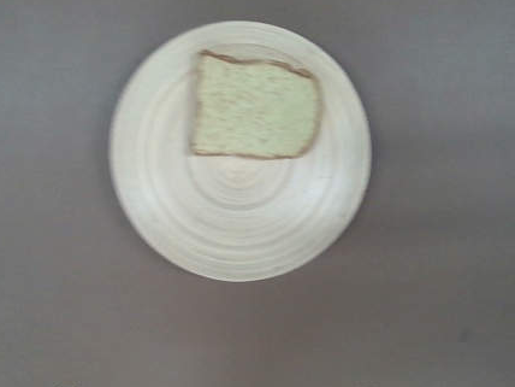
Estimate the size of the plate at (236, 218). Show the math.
Actual span ≈ 30.5 cm
Edges: (110, 151), (370, 151)
Span in the image = 370 - 110 = 260 px
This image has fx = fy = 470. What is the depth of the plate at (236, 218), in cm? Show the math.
Distance from the camera = focal length * actual span / span in the image = 470 * 30.5 / 260 = 55.1 cm
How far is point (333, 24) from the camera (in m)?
0.550
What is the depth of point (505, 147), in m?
0.595
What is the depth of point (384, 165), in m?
0.598
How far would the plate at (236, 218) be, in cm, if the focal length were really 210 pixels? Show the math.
Distance from the camera = focal length * actual span / span in the image = 210 * 30.5 / 260 = 24.6 cm
